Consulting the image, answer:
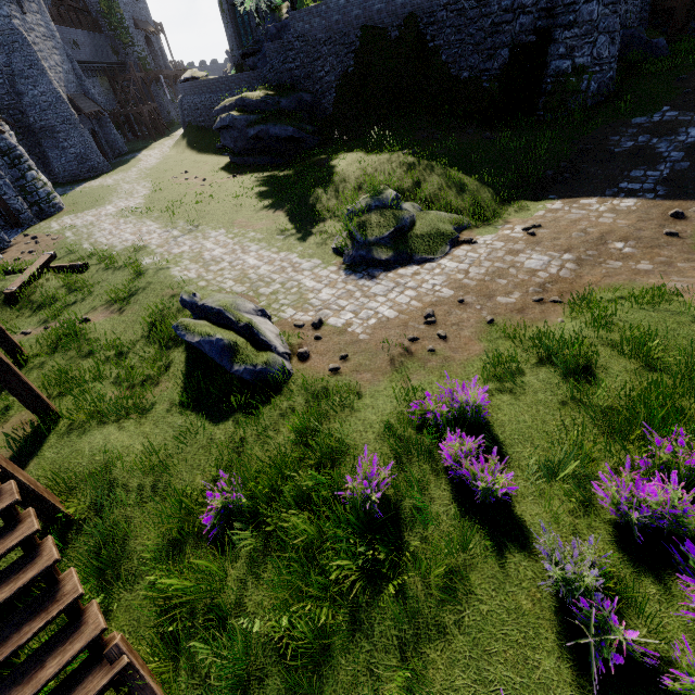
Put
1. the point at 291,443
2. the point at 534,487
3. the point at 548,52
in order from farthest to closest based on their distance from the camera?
the point at 548,52
the point at 291,443
the point at 534,487

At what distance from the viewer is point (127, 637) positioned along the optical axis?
12.4ft

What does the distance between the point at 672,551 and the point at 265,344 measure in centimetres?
629

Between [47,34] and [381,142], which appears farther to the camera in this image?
[47,34]

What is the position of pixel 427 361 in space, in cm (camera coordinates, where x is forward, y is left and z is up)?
(673, -155, -26)

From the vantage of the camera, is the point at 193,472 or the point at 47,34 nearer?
the point at 193,472

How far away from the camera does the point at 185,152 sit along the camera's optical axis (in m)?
31.3

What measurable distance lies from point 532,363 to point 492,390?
2.98ft

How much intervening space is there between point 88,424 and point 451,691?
6.48m

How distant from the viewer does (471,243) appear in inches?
402

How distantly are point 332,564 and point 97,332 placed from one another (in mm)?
8418

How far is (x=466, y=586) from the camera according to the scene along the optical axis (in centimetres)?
357

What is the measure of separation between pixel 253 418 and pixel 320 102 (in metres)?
23.9

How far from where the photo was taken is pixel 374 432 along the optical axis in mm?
5273

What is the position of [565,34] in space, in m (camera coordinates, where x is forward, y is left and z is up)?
(13.17, -8.25, 11.88)

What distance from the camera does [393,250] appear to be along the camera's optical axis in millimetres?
9891

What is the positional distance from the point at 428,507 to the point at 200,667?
289 cm

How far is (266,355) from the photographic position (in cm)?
671

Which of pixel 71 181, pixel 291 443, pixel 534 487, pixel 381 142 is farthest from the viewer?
pixel 71 181

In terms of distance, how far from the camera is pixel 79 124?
27094 millimetres

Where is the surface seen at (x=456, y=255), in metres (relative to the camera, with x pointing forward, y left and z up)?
(9.83, -3.09, 2.60)

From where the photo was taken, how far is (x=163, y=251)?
42.8 ft

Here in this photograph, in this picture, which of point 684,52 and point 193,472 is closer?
point 193,472
